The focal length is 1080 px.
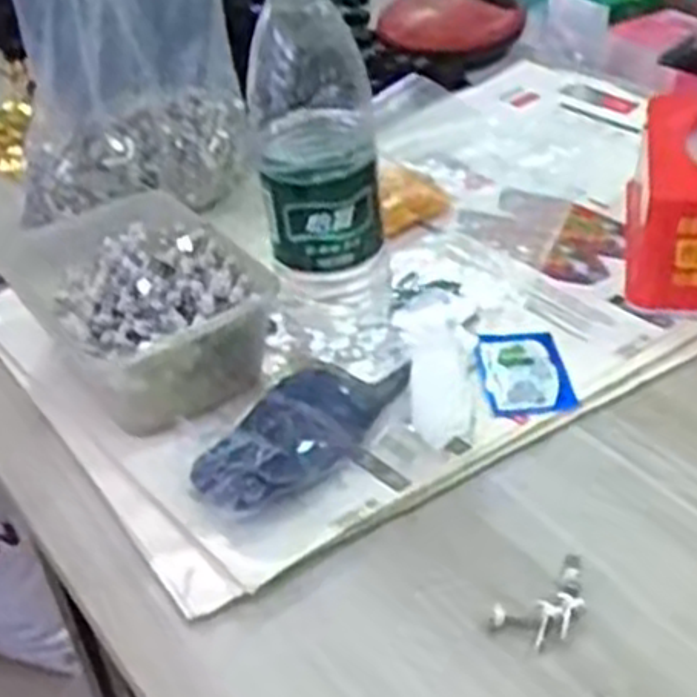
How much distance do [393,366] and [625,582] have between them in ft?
0.597

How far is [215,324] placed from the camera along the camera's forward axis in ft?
1.758

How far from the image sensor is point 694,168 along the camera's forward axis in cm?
60.5

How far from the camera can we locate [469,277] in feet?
2.132

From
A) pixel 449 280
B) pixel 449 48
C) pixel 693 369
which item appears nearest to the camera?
pixel 693 369

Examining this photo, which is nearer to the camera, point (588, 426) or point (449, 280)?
point (588, 426)

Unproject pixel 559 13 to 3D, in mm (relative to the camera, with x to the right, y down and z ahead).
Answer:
(373, -594, 1935)

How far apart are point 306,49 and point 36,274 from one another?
0.203 meters

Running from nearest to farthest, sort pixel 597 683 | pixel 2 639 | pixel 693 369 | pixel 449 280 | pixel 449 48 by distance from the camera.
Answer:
pixel 597 683
pixel 693 369
pixel 449 280
pixel 449 48
pixel 2 639

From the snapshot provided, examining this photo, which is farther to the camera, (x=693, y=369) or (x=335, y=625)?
(x=693, y=369)

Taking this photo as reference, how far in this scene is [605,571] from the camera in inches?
18.72

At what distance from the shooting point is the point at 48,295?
0.602 metres

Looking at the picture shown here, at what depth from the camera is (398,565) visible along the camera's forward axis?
1.600 feet

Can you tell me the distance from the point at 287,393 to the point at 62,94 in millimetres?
233

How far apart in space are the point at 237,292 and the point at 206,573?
0.484ft

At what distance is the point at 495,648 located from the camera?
45.2cm

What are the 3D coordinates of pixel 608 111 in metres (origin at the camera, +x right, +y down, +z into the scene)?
(0.195, -0.178, 0.819)

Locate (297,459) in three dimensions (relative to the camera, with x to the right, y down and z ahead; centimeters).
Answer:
(-2.4, 5.2, 50.7)

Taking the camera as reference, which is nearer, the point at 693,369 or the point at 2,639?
the point at 693,369

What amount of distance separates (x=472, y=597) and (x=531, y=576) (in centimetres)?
2.8

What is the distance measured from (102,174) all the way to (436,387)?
255 millimetres

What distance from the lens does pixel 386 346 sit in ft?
1.973

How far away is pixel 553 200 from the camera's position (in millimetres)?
712
